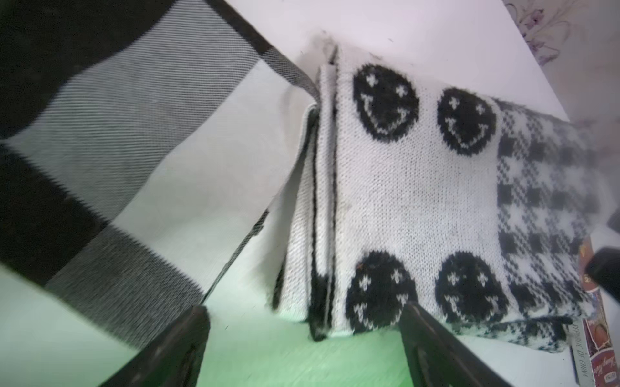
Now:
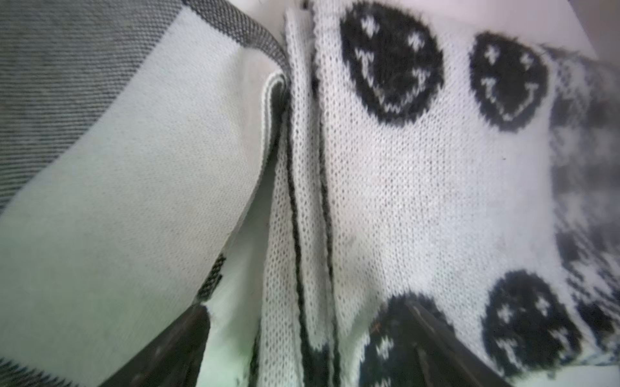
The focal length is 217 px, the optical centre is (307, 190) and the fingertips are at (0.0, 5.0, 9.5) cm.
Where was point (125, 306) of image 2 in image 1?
[213, 228]
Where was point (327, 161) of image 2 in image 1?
[338, 157]
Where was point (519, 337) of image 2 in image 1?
[461, 295]
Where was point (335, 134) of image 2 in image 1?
[344, 142]
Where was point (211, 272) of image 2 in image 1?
[260, 219]
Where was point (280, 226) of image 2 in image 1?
[304, 197]
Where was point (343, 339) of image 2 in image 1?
[338, 268]
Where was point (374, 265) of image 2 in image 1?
[362, 228]
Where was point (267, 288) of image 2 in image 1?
[293, 234]
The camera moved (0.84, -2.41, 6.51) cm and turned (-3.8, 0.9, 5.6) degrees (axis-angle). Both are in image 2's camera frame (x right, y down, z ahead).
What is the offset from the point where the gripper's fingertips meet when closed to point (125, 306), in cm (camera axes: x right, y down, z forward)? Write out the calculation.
In image 1: (213, 228)
Lens distortion: small
Corrected for the turn = (213, 228) rotated by (3.8, -0.9, -5.6) degrees = (213, 223)
Disparity in x = 213 - 125 = 88 px
Pixels from centre = 213 - 307 = -94 px
Depth = (focal length * move right - pixels from centre * move ahead) / disparity = (217 * 0.84 - (-94) * 6.51) / 88 = (182.28 - (-611.94)) / 88 = 794.22 / 88 = 9.0 cm
Right of the camera ~ -7.6 cm
Down from the camera ~ 4.5 cm
From the fingertips = (right, down, depth) - fingertips = (-7.6, 4.5, 9.0) - (0.0, 5.0, 9.5) = (-7.6, -0.5, -0.5) cm
Between the fingers? no
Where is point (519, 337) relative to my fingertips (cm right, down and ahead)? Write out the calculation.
In image 1: (461, 295)
Lens distortion: small
Corrected for the turn = (461, 295) rotated by (3.8, -0.9, -5.6) degrees = (460, 262)
Disparity in y = 262 - 337 = -75 px
Pixels from centre = 262 - 190 = 72 px
Depth = (focal length * move down - pixels from centre * move ahead) / disparity = (217 * (-2.41) - 72 * 6.51) / (-75) = (-522.97 - 468.72) / (-75) = -991.69 / (-75) = 13.2 cm
Right of the camera ~ 12.9 cm
Down from the camera ~ 8.4 cm
From the fingertips = (right, down, depth) - fingertips = (12.9, 8.4, 13.2) - (0.0, 5.0, 9.5) = (12.9, 3.4, 3.7) cm
Between the fingers? no
